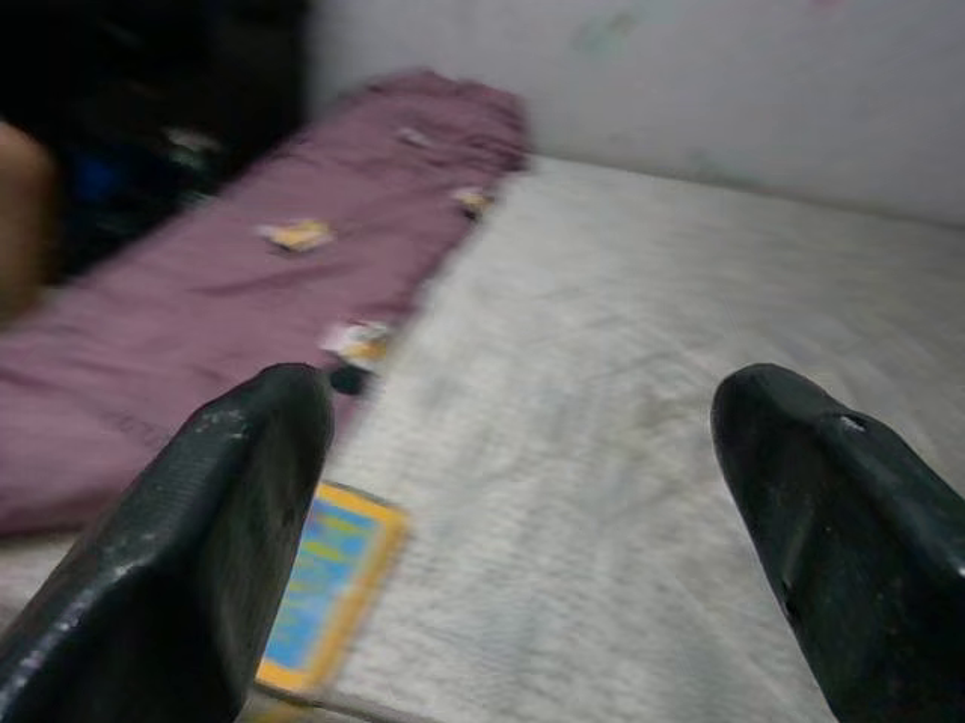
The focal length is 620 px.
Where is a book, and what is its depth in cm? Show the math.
Position in the image: (324, 579)
Endpoints: (301, 691), (367, 494)
Span in the image = √((367 - 301)² + (691 - 494)²) = 208 px
Real span ≈ 16.3 cm
Depth = focal length · real span / span in the image = 620 · 16.3 / 208 = 48.6 cm
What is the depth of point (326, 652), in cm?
43.6
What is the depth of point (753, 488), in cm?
9.1
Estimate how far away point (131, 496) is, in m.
0.062
